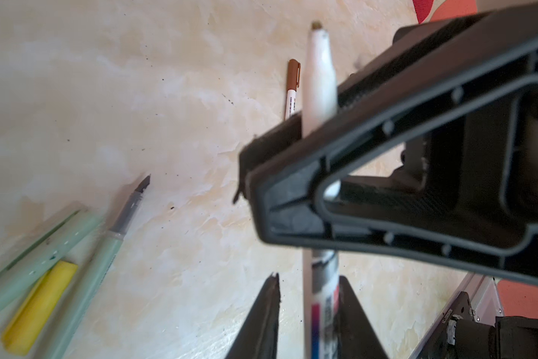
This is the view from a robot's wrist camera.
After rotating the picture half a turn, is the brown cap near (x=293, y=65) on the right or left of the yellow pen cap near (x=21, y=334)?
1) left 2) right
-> 1
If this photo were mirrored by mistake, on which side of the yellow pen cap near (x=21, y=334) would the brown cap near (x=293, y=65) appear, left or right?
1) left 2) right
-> 1
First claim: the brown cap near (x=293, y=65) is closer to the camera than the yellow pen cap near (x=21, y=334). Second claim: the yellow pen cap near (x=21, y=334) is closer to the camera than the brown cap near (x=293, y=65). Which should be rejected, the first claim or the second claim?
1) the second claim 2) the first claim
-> 2
